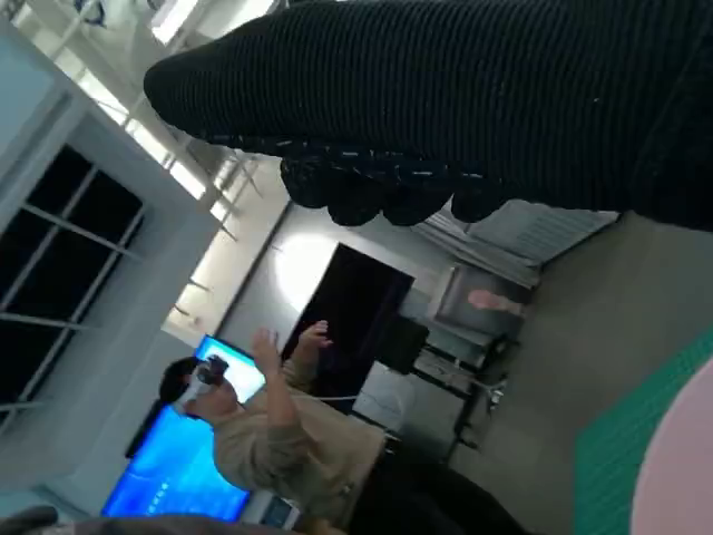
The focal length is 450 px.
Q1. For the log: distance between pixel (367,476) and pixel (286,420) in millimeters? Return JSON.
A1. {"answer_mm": 265}

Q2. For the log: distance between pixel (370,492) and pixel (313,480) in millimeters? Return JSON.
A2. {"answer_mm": 147}

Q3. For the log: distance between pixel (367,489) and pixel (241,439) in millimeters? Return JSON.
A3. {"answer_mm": 355}

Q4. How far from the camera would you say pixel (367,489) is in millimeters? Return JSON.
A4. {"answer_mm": 1129}

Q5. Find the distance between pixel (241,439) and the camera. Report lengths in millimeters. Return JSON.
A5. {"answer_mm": 1192}

